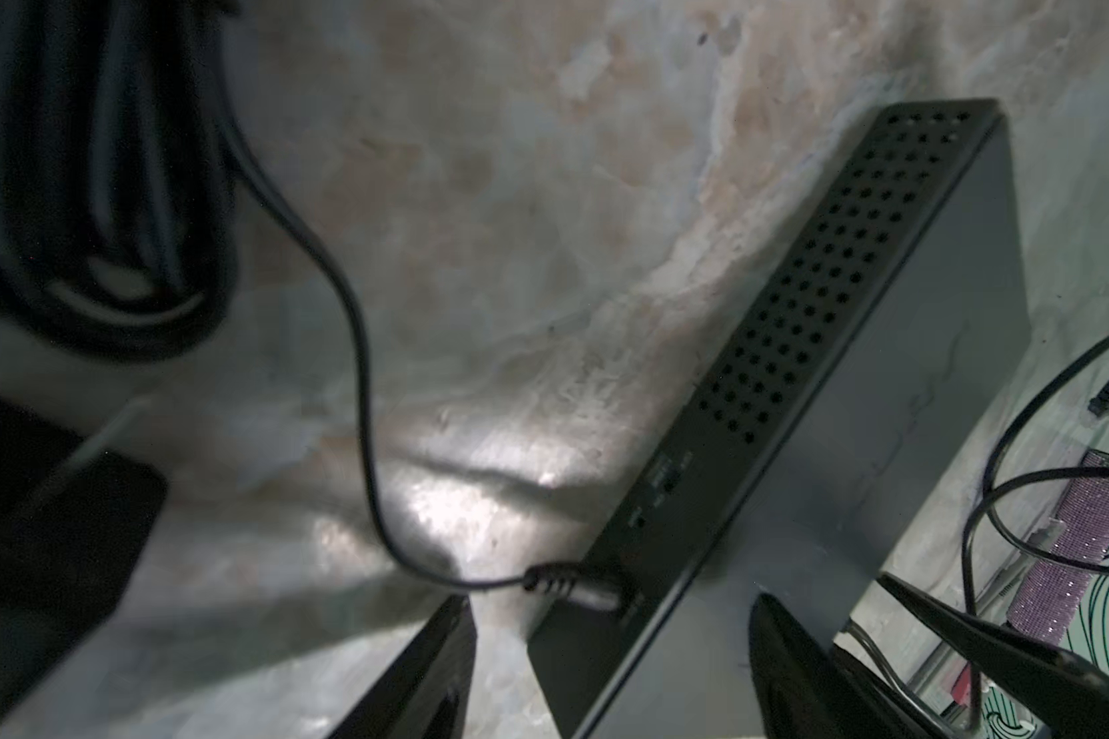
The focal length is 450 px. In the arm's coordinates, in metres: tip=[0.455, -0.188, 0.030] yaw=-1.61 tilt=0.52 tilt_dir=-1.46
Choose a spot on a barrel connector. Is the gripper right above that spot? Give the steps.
Barrel connector: pixel (569, 586)
Where the gripper would land: (600, 605)
Gap right in the image ≈ -0.005 m
Gap up in the image ≈ 0.006 m
Image right, in the arm's axes = (cos(yaw), sin(yaw)) = (cos(-1.61), sin(-1.61)) = (-0.039, -0.999)
Image up, in the arm's axes = (-sin(yaw), cos(yaw)) = (0.999, -0.039)
Move = gap right * image right + gap up * image up = -0.005 * (-0.039, -0.999) + 0.006 * (0.999, -0.039) = (0.006, 0.005) m
Goal = tip + move = (0.455, -0.188) + (0.006, 0.005) = (0.461, -0.183) m
Length of the move = sqrt(0.006^2 + 0.005^2) = 0.008 m
Lined up (within 0.02 m)? 0.008 < 0.02, so yes
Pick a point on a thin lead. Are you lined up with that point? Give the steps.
Thin lead: pixel (358, 333)
Where the gripper would land: (600, 605)
Gap right in the image ≈ -0.034 m
Gap up in the image ≈ 0.060 m
Image right, in the arm's axes = (cos(yaw), sin(yaw)) = (cos(-1.61), sin(-1.61)) = (-0.039, -0.999)
Image up, in the arm's axes = (-sin(yaw), cos(yaw)) = (0.999, -0.039)
Move = gap right * image right + gap up * image up = -0.034 * (-0.039, -0.999) + 0.060 * (0.999, -0.039) = (0.061, 0.032) m
Goal = tip + move = (0.455, -0.188) + (0.061, 0.032) = (0.516, -0.156) m
Length of the move = sqrt(0.061^2 + 0.032^2) = 0.069 m
Lined up (within 0.02 m)? 0.069 >= 0.02, so no
